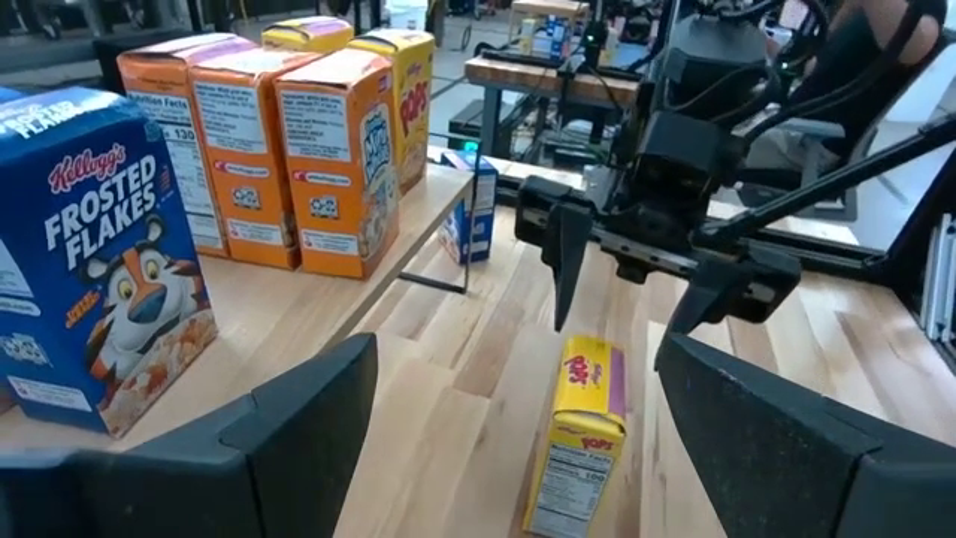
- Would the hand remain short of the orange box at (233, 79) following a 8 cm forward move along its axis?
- yes
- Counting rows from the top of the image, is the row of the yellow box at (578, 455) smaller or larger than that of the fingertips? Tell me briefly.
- The row number is larger for the yellow box at (578, 455).
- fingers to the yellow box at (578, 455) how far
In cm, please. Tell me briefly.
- Looks like 19.3 cm.
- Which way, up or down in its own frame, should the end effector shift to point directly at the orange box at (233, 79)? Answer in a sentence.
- It's up.
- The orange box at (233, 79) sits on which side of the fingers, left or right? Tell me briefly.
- Left!
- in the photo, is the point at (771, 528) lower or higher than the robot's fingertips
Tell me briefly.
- In the photo, the point at (771, 528) appears lower than the robot's fingertips.
